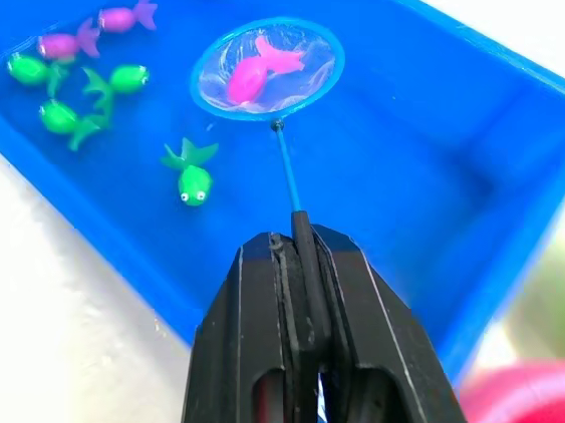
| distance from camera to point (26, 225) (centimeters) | 23.1 |
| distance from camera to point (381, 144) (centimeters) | 23.7 |
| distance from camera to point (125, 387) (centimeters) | 20.0 |
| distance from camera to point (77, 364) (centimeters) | 20.3 |
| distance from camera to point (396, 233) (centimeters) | 21.6 |
